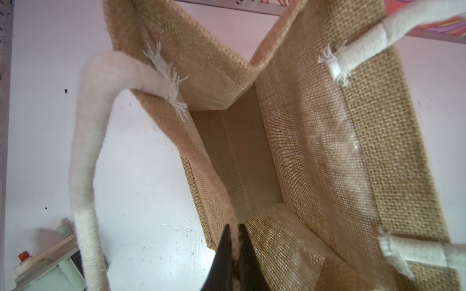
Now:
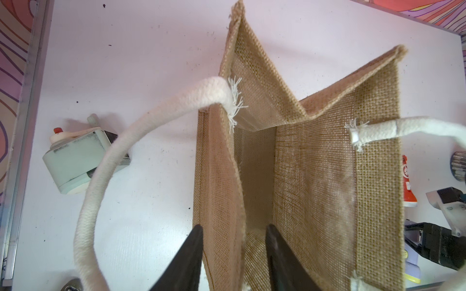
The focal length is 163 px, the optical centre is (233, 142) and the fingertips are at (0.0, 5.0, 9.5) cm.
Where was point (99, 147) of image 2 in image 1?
[66, 283]
